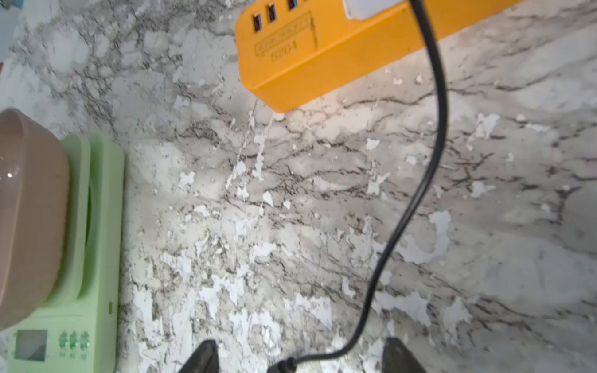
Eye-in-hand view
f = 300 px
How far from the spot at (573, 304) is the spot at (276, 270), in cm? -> 12.1
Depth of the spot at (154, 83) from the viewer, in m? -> 0.245
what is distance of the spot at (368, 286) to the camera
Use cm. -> 13.8
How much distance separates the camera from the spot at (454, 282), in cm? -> 12.3
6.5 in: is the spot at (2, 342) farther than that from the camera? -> Yes
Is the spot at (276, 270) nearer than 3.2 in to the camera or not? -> No
